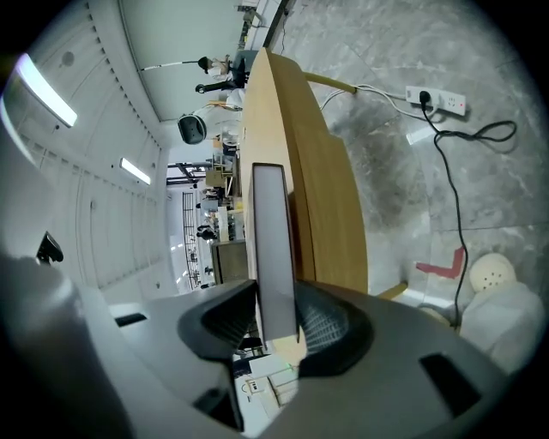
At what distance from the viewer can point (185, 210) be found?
449.5 centimetres

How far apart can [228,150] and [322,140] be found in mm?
4512

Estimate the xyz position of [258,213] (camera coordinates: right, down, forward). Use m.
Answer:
(-0.012, -0.003, 0.107)

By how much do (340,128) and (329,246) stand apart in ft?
1.788

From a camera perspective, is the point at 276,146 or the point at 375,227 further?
the point at 375,227

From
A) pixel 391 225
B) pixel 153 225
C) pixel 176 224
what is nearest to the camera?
pixel 391 225

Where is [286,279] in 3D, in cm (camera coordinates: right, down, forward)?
(1.1, 5.3, 10.3)

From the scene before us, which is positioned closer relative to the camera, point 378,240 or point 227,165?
point 378,240

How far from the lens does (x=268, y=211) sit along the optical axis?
10.8 cm

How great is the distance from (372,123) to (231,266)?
1.480 meters

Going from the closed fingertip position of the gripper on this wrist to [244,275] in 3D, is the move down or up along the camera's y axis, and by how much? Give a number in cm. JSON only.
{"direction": "down", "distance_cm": 58.2}

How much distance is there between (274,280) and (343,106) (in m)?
0.650

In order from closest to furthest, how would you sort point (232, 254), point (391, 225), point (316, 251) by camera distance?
1. point (316, 251)
2. point (391, 225)
3. point (232, 254)

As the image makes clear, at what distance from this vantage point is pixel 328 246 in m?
0.129

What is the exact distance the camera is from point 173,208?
430.8cm

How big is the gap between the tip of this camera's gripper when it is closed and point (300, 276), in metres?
0.037

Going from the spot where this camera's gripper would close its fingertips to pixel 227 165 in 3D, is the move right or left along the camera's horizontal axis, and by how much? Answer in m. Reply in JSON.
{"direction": "left", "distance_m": 1.949}

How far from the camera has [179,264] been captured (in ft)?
13.288

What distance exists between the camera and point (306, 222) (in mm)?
125

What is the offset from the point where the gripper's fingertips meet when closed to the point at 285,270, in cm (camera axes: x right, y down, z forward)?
(1.7, -0.8, -0.3)

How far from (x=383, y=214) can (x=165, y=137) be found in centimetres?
576.3

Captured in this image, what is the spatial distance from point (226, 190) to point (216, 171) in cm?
113.1

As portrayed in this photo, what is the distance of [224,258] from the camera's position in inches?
49.28

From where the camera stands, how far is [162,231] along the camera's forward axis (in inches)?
142.79

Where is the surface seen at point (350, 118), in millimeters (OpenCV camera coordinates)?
(297, -378, 381)

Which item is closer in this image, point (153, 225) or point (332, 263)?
point (332, 263)

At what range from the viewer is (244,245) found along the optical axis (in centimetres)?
137.5
